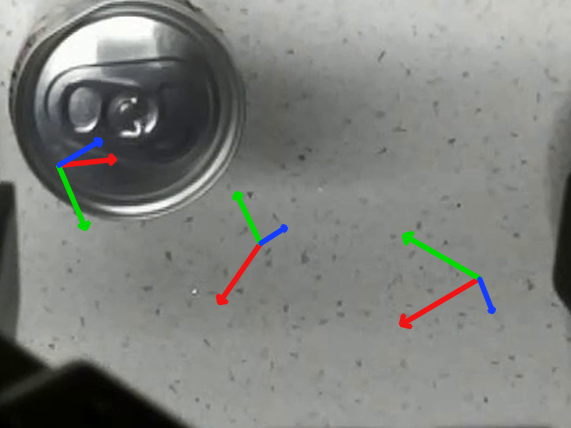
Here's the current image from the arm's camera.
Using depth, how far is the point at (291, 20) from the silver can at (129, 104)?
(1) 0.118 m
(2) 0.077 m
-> (1) 0.118 m
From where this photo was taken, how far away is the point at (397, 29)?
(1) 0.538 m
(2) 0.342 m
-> (2) 0.342 m
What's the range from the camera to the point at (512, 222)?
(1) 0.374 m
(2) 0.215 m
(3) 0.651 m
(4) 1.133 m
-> (1) 0.374 m
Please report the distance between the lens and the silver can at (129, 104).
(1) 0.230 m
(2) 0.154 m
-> (1) 0.230 m
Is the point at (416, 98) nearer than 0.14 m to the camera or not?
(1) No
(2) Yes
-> (1) No
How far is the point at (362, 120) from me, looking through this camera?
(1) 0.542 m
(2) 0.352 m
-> (2) 0.352 m
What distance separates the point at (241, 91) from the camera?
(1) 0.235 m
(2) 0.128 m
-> (1) 0.235 m
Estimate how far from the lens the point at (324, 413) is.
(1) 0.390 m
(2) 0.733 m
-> (1) 0.390 m
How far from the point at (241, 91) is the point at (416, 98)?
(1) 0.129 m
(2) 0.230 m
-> (1) 0.129 m
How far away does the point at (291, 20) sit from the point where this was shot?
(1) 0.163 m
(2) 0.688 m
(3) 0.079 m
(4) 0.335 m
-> (4) 0.335 m
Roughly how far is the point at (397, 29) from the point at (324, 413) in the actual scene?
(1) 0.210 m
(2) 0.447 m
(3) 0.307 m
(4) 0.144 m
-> (4) 0.144 m
